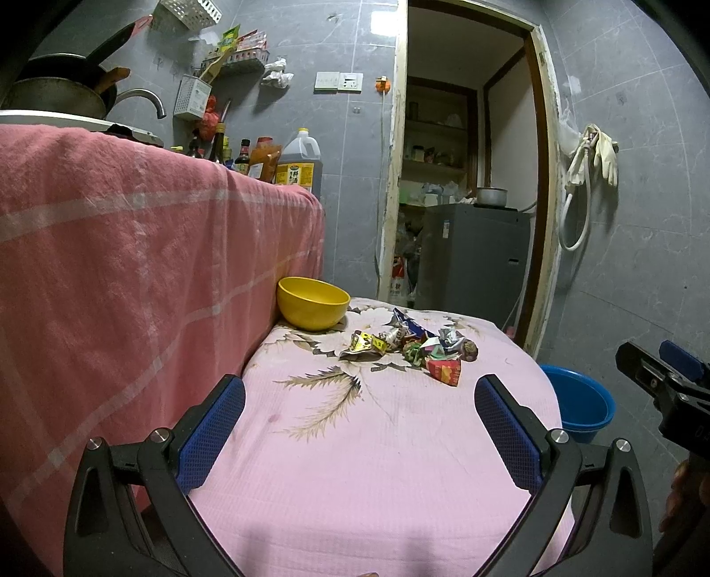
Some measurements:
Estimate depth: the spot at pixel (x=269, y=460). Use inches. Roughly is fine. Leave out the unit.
8

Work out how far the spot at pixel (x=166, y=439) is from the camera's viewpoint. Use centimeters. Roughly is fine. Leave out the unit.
6

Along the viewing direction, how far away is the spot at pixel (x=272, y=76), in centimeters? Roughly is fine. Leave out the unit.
70

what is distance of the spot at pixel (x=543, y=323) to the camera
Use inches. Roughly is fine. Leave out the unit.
39

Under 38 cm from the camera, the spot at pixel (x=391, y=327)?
no

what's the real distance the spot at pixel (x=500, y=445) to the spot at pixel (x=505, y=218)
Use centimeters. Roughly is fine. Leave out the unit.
147

